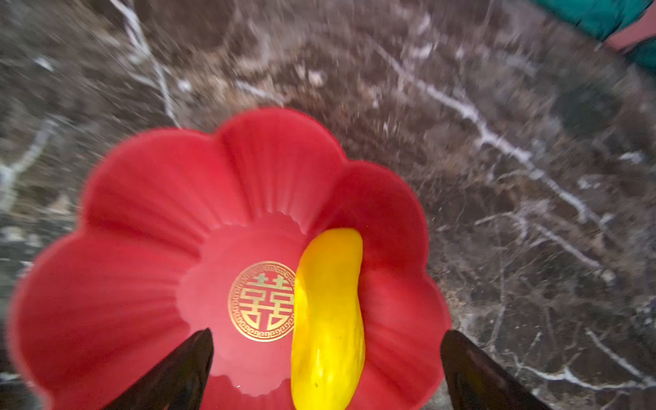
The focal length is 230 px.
Query: If only the red flower-shaped fruit bowl at pixel 203,214 can move, must it move right to line up with the gripper?
Result: Yes
Query: Robot gripper question: is the bumpy yellow fruit at pixel 329,332 more than 1 in from the fingertips in a straight line?
Result: Yes
Query: With a forward move of 1.9 in, do the fingertips end up beyond where they'd be level with the red flower-shaped fruit bowl at pixel 203,214?
Result: No
